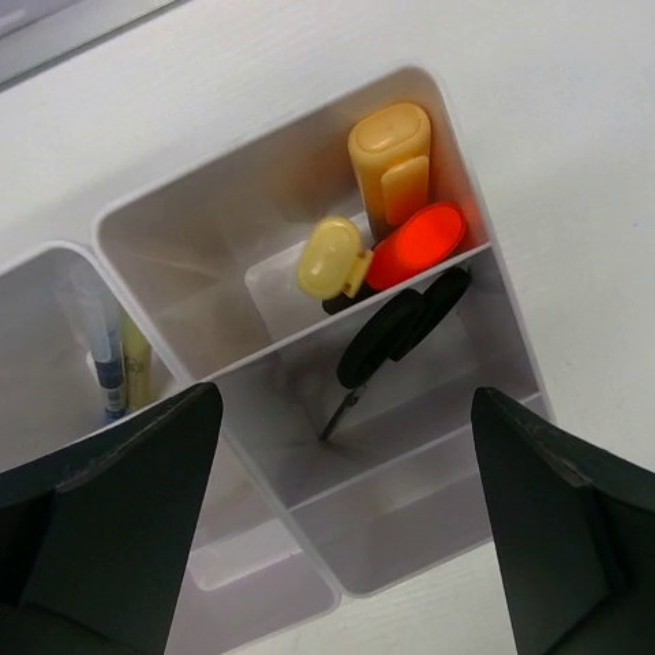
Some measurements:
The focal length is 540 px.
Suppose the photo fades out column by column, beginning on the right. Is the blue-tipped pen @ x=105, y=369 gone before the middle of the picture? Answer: no
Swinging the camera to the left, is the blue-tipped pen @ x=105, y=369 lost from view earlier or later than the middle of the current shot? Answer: later
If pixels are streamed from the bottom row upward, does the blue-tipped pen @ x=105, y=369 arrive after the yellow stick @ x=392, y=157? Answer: no
